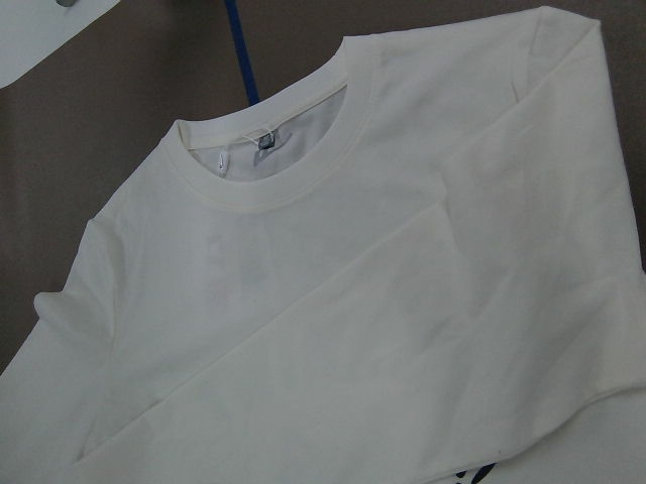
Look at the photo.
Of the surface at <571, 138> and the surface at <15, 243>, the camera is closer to the surface at <571, 138>.
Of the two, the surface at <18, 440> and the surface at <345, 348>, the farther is the surface at <18, 440>.
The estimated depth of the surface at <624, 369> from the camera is 251 mm.
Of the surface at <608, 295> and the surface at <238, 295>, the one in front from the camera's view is the surface at <608, 295>.
